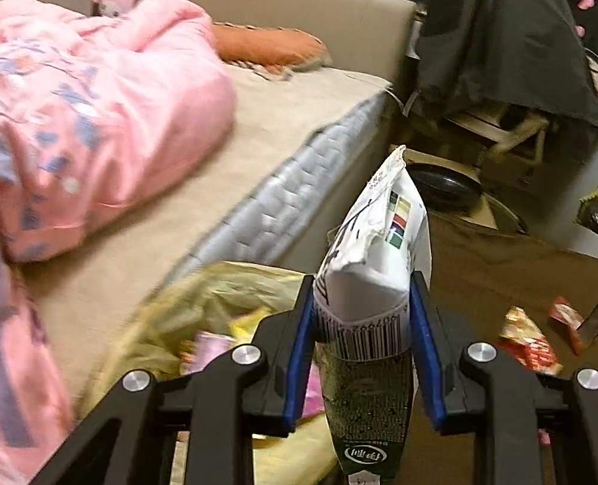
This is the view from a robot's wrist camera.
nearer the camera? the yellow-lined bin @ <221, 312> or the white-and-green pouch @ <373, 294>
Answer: the white-and-green pouch
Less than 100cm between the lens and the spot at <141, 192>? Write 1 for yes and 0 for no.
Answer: 1
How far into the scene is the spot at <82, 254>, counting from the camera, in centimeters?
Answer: 33.9cm
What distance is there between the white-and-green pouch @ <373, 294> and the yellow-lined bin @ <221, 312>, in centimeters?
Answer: 29.3cm
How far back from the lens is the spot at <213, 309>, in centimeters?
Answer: 36.4cm
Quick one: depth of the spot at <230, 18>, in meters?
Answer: 1.372m
